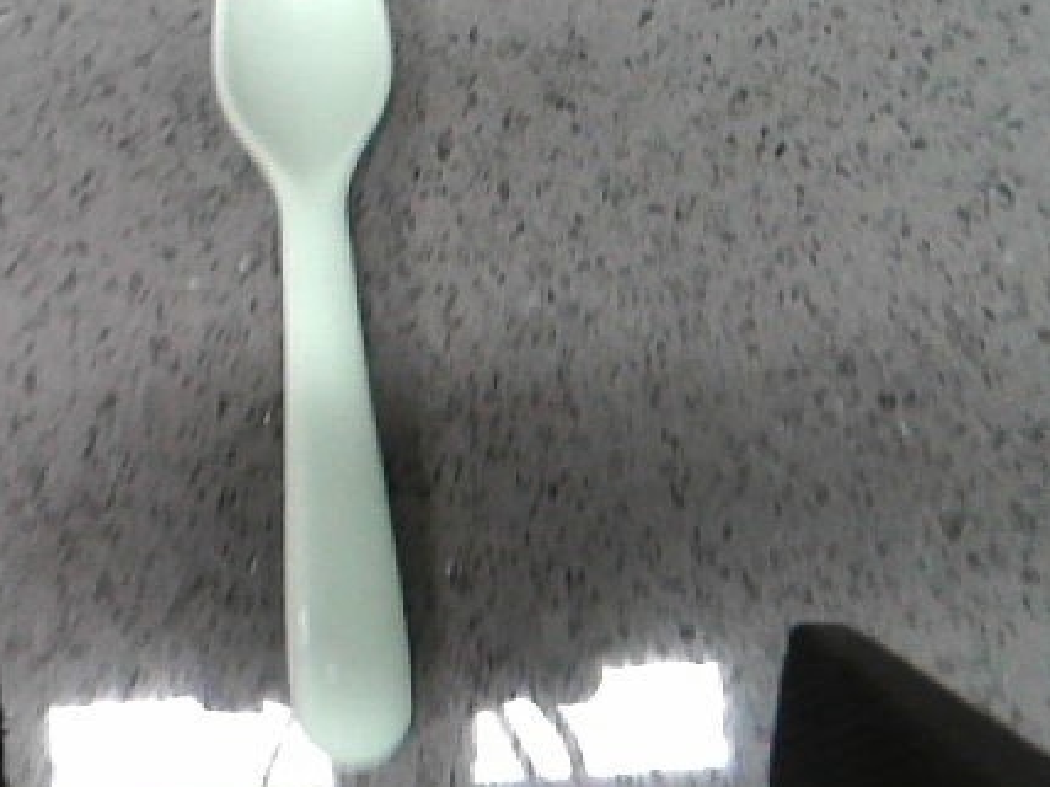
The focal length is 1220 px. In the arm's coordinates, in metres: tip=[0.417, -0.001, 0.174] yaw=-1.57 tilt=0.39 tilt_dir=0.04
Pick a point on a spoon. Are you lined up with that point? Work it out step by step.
Spoon: at (325, 443)
Going straight down, the gripper lands at: (382, 586)
Error right in the image ~ -0.010 m
Error up in the image ~ 0.025 m
Image right, in the arm's axes = (cos(yaw), sin(yaw)) = (cos(-1.57), sin(-1.57)) = (0.001, -1.000)
Image up, in the arm's axes = (-sin(yaw), cos(yaw)) = (1.000, 0.001)
Move = error right * image right + error up * image up = -0.010 * (0.001, -1.000) + 0.025 * (1.000, 0.001) = (0.025, 0.010) m
Goal = tip + move = (0.417, -0.001) + (0.025, 0.010) = (0.442, 0.009) m
Length of the move = sqrt(0.025**2 + 0.010**2) = 0.027 m
Lined up (within 0.02 m)? 0.027 >= 0.02, so no
